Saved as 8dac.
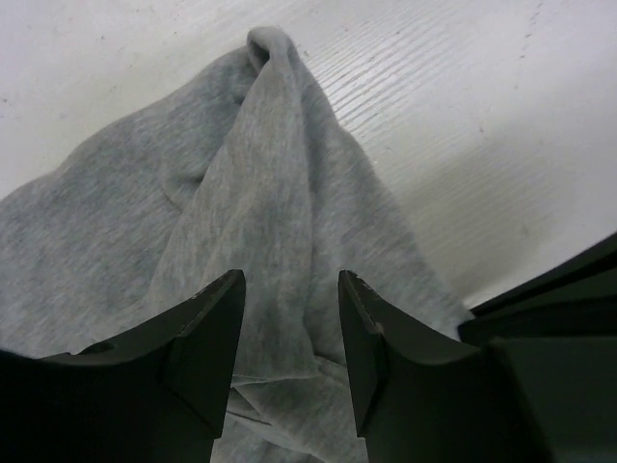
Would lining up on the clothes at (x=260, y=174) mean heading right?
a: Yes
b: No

b

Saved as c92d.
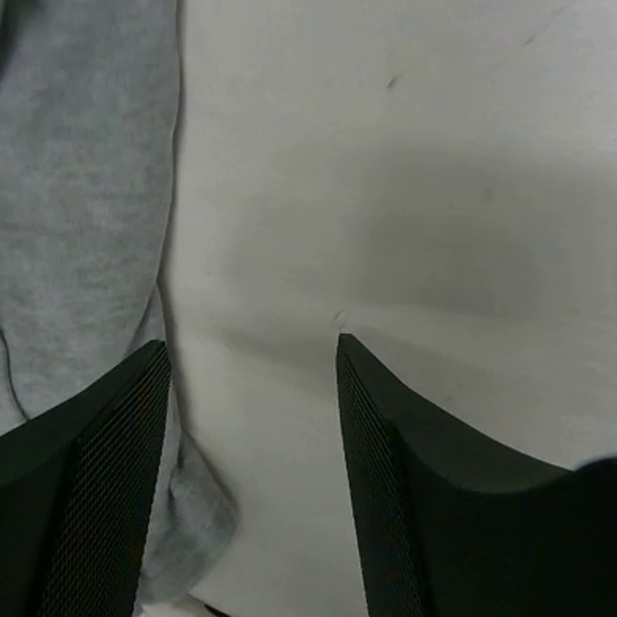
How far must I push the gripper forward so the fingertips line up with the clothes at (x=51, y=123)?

6 centimetres.

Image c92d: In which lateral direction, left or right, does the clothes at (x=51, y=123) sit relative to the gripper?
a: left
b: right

a

